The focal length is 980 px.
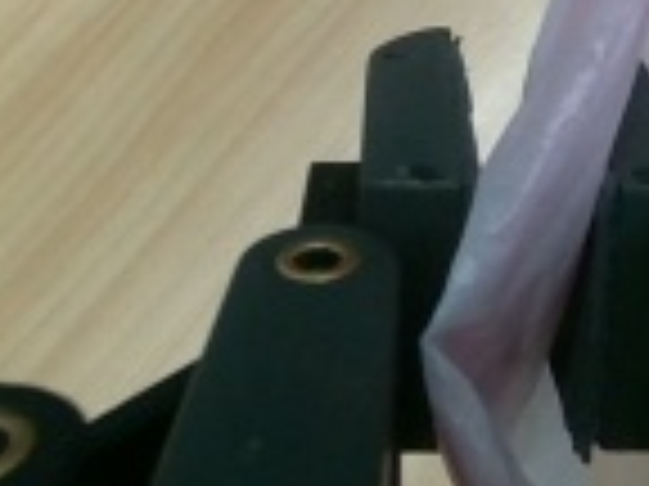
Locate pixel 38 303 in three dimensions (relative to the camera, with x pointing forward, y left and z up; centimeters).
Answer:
(39.4, 10.8, -2.2)

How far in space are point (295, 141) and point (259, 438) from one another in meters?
0.336

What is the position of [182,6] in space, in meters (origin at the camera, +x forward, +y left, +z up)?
(0.416, 0.060, 0.101)

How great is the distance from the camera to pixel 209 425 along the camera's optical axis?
6.3 cm

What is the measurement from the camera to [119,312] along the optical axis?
1.273 ft

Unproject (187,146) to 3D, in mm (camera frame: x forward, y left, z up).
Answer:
(400, 54, 40)

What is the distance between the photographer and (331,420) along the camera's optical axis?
0.207 ft

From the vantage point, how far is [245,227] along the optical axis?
388mm

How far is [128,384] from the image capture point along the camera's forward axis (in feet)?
1.251

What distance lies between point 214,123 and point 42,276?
88 millimetres

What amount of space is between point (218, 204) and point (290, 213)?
29 mm

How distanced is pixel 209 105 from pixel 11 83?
85 millimetres

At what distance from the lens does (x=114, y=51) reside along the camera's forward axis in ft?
1.362

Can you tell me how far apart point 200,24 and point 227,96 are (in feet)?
0.117

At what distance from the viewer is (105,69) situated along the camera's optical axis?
1.357 feet

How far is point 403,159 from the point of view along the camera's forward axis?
0.089 meters

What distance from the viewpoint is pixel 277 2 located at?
1.344ft
